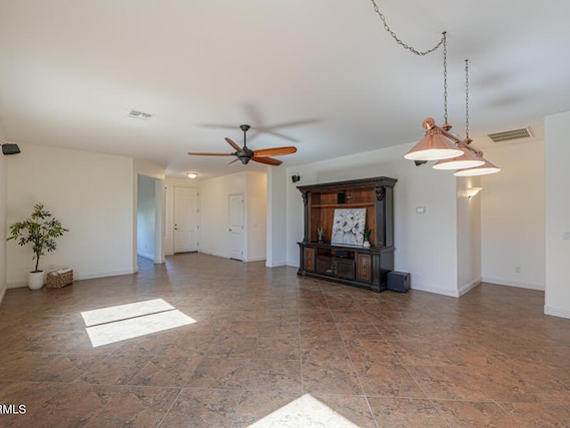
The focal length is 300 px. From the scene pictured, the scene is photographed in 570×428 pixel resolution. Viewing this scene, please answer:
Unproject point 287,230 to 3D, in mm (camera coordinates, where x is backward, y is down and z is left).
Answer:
(-7980, 428, -44)

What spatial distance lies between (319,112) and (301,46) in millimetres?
1512

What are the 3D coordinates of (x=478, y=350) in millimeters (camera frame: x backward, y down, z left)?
(-3053, 1364, -1931)

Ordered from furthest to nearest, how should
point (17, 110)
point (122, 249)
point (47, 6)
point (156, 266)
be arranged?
point (156, 266) → point (122, 249) → point (17, 110) → point (47, 6)

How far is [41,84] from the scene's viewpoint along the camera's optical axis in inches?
118

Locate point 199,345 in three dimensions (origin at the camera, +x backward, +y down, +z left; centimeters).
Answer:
(-304, 135, 88)

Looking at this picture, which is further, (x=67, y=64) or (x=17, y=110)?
(x=17, y=110)

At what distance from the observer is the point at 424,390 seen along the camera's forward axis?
91.9 inches

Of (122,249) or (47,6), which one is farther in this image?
(122,249)

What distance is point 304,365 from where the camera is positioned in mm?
2672

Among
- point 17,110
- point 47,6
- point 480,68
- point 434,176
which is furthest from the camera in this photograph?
point 434,176

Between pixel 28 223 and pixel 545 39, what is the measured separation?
23.8ft

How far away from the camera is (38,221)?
5420 millimetres

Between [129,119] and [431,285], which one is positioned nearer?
[129,119]

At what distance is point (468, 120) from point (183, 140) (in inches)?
174

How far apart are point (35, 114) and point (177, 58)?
2.72 metres

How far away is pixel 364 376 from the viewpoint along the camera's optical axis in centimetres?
251

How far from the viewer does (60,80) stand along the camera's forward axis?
2.91 meters

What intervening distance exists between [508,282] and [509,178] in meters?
1.98

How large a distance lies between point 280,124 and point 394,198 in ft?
9.28

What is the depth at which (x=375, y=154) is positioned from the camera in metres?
6.05

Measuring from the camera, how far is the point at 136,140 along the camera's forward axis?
203 inches

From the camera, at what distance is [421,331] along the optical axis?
353 cm
